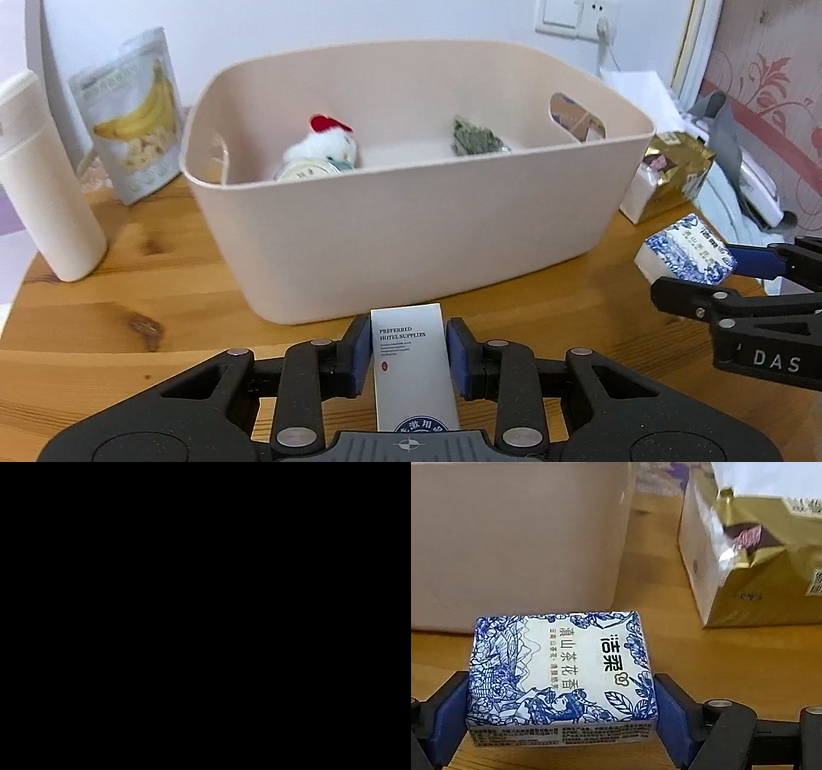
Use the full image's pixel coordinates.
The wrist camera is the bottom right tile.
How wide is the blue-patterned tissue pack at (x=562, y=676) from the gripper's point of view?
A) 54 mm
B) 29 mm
A
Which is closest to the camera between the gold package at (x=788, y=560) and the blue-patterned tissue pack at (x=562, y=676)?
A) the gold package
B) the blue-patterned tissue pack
B
